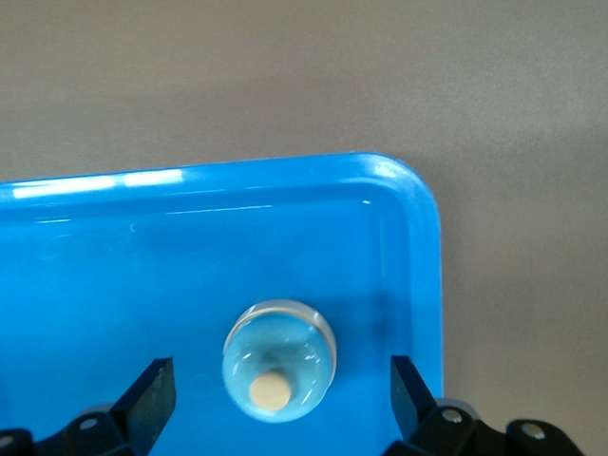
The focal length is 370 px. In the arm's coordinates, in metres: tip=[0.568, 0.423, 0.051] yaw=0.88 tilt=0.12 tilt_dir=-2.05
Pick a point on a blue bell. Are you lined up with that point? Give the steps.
Blue bell: at (278, 359)
Spot straight below the gripper: (289, 341)
Gap right in the picture: about -0.005 m
Gap up in the picture: about -0.008 m
Picture right, in the arm's axes = (cos(yaw), sin(yaw)) = (cos(0.88), sin(0.88)) = (0.637, 0.771)
Picture up, in the arm's axes = (-sin(yaw), cos(yaw)) = (-0.771, 0.637)
Move = gap right * picture right + gap up * picture up = -0.005 * (0.637, 0.771) + (-0.008) * (-0.771, 0.637) = (0.003, -0.009) m
New position = tip + move = (0.568, 0.423) + (0.003, -0.009) = (0.571, 0.414) m
Distance to move = sqrt(0.003^2 + (-0.009)^2) = 0.009 m
Lined up (within 0.02 m)? 0.009 < 0.02, so yes
